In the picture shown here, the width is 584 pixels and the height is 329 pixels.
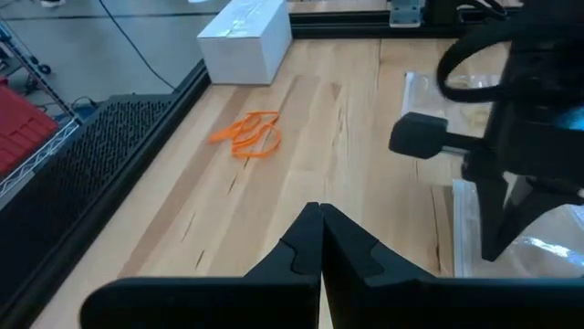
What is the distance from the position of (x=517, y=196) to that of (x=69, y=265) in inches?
15.89

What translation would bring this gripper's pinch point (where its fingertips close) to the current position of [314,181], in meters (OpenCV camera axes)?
(0.012, -0.003, 0.220)

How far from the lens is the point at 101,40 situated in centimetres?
255.2

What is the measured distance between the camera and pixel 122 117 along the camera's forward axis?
0.726 metres

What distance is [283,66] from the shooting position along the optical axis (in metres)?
0.500

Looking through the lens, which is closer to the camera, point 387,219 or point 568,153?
point 568,153

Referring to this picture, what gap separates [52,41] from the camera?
2671mm

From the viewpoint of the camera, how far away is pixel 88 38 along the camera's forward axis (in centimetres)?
262.0

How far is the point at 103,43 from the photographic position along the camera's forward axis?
250.1cm

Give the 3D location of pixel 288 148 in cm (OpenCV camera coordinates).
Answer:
(-0.7, -2.3, 36.9)

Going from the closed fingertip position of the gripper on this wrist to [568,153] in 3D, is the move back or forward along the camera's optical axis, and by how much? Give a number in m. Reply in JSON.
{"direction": "forward", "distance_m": 0.055}

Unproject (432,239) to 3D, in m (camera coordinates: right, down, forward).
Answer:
(0.125, 0.066, 0.268)

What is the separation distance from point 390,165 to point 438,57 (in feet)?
0.801

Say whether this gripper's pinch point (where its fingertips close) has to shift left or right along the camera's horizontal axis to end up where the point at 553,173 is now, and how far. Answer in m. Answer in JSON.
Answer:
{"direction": "right", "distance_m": 0.144}

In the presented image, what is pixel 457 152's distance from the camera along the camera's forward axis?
0.233m

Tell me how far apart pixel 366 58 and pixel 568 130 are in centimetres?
36.4

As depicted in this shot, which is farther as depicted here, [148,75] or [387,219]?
[148,75]

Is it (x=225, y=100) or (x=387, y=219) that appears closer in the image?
(x=387, y=219)

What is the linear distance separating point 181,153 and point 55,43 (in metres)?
3.224

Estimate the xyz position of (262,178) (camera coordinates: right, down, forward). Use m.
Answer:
(-0.037, 0.013, 0.342)

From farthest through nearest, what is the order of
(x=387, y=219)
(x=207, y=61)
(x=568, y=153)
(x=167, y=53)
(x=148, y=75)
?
(x=167, y=53) > (x=148, y=75) > (x=207, y=61) > (x=387, y=219) > (x=568, y=153)

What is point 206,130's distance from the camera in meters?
0.413

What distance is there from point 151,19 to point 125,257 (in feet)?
10.092

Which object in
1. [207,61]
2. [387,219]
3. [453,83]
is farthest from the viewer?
[207,61]

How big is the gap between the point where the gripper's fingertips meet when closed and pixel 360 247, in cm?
3.9

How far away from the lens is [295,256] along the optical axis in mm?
66

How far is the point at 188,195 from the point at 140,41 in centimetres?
262.1
